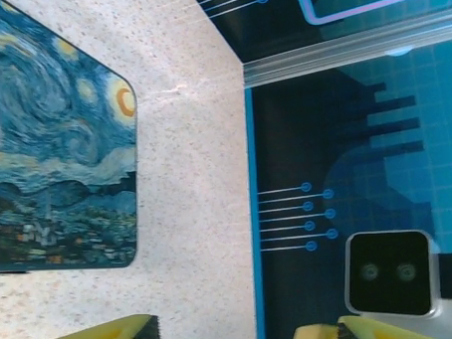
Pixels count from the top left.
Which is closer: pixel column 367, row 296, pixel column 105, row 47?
Pixel column 367, row 296

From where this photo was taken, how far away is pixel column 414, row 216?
~63.1 cm

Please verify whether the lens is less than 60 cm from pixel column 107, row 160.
Yes

